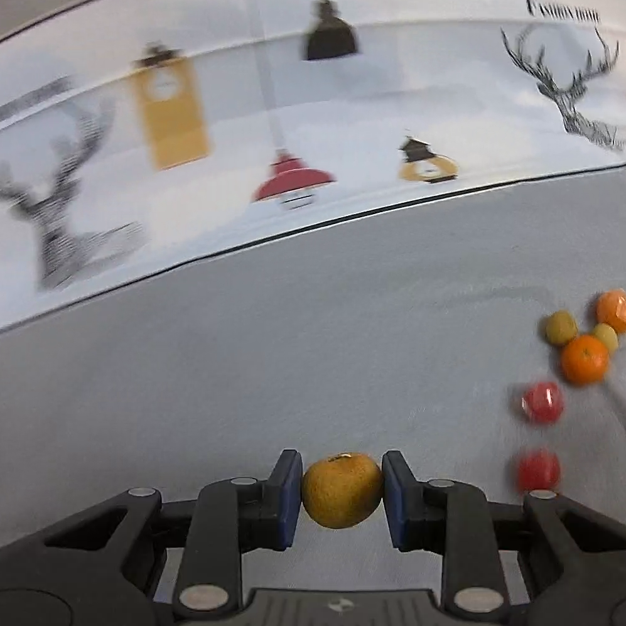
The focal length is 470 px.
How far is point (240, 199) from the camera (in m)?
0.432
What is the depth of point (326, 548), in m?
0.269
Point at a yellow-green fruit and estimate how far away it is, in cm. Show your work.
Position in the image: (342, 489)
Endpoints: (342, 454), (342, 528)
Apparent size = 528 - 454 = 74 px
Real size ≈ 2.2 cm
Depth = focal length * real size / apparent size = 470 * 2.2 / 74 = 14.0 cm
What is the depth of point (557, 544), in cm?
7.2
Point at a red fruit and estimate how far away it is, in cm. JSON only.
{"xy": [537, 466], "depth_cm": 27.5}
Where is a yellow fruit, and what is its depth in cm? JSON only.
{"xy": [603, 330], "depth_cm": 32.7}
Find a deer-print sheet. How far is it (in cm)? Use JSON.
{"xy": [181, 118], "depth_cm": 40.0}
